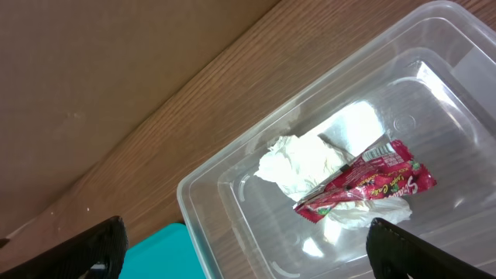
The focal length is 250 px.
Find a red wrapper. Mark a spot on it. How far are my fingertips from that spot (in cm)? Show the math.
Where the fingertips would meet: pixel (245, 230), depth ≈ 9.5 cm
Red wrapper: pixel (384, 174), depth ≈ 24.7 cm
Ahead = object depth - fingertip depth = 24.7 - 9.5 = 15.2 cm
Right of the fingertips ≈ 13.8 cm
Down from the fingertips ≈ 0.1 cm
Distance = √(ahead² + right² + down²) = √(15.2² + 13.8² + 0.1²) = 20.5 cm
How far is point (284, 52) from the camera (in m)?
0.360
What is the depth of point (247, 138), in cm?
28.0
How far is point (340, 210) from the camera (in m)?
0.274
